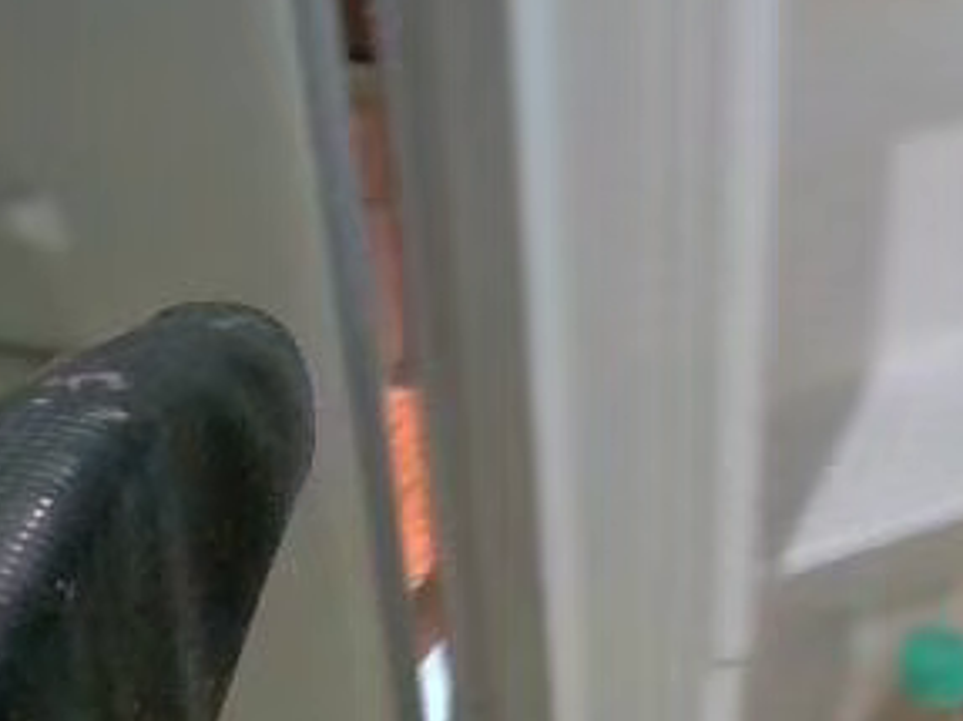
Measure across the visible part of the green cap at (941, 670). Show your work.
True size ~ 3.1 cm
Opposite edges: (941, 625), (941, 709)
Size in the image = 709 - 625 = 84 px
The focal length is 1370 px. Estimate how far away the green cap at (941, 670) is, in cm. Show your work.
Depth = focal length * true size / size in the image = 1370 * 3.1 / 84 = 50.6 cm
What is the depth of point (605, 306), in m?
0.348
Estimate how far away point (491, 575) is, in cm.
43.1
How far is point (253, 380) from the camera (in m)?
0.090
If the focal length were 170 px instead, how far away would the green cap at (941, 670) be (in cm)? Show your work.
Depth = focal length * true size / size in the image = 170 * 3.1 / 84 = 6.3 cm
